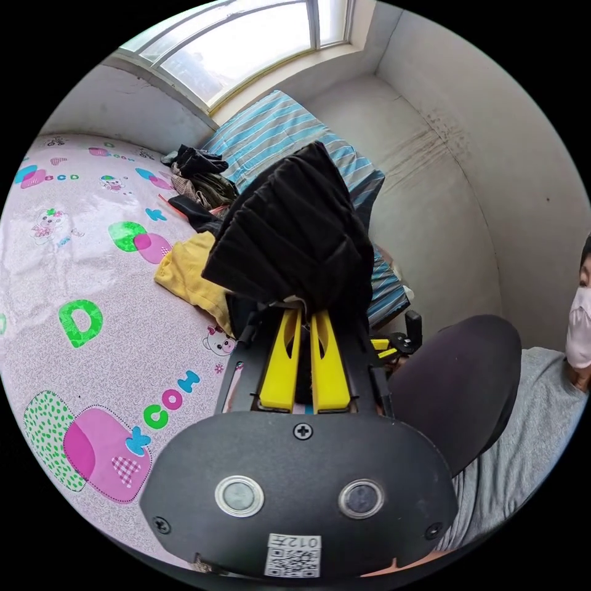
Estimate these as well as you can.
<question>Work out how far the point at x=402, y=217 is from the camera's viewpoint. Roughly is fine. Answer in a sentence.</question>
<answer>The range from the camera to the point at x=402, y=217 is 1.9 m.</answer>
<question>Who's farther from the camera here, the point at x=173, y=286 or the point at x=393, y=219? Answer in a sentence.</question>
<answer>Comparing the point at x=173, y=286 with the point at x=393, y=219, the object at greater depth is the point at x=393, y=219.</answer>
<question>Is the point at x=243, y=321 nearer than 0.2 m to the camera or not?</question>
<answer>no</answer>
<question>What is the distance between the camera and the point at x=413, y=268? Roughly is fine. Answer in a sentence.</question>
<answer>From the viewpoint of this photo, the point at x=413, y=268 is 2.1 m away.</answer>
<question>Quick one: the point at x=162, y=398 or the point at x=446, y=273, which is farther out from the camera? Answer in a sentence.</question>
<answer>Of the point at x=446, y=273 and the point at x=162, y=398, the more distant from the viewpoint is the point at x=446, y=273.</answer>
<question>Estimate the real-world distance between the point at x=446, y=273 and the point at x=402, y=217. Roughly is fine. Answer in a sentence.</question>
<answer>In the real scene, the point at x=446, y=273 and the point at x=402, y=217 are separated by 1.1 m, point to point.</answer>
